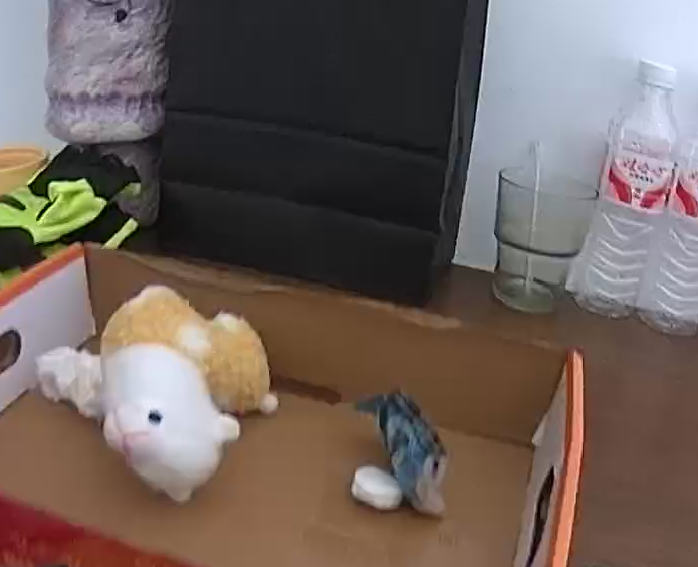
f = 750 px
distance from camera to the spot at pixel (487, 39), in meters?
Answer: about 0.635 meters
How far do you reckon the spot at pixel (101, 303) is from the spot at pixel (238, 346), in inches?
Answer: about 5.3 inches
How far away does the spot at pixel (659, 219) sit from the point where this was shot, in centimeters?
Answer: about 59.5 centimeters
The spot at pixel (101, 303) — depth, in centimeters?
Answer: about 49.5 centimeters
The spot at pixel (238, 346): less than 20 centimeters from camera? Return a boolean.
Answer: false
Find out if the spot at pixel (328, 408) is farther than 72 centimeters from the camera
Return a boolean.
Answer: false
